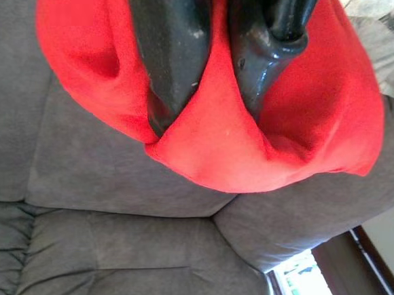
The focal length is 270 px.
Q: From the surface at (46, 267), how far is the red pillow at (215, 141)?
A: 643 mm
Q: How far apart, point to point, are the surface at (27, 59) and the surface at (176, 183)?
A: 350 mm
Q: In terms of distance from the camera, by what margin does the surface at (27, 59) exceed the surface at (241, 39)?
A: 288 mm
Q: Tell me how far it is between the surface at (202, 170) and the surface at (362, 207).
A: 617 mm
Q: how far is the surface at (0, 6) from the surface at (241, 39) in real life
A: 359 mm
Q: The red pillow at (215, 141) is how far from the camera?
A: 68 mm
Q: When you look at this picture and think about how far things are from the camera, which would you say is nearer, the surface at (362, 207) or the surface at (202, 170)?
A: the surface at (202, 170)
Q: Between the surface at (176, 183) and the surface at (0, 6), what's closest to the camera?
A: the surface at (0, 6)
